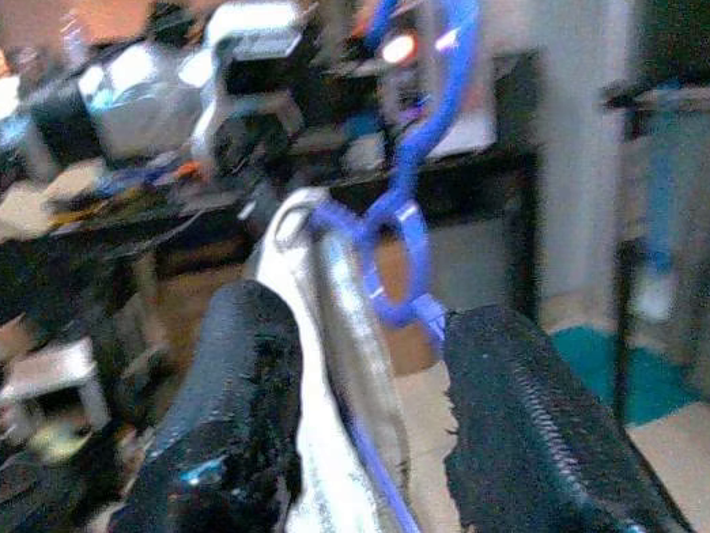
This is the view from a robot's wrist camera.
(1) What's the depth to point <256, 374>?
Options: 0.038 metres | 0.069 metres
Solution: 0.069 metres
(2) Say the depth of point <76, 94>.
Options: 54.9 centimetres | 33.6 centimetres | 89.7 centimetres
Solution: 33.6 centimetres
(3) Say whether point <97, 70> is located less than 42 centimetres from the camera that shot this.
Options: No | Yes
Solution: Yes
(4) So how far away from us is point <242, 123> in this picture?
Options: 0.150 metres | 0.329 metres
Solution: 0.329 metres
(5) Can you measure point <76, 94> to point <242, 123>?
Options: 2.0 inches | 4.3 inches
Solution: 4.3 inches
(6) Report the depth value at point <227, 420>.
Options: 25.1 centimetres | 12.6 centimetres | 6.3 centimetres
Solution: 6.3 centimetres
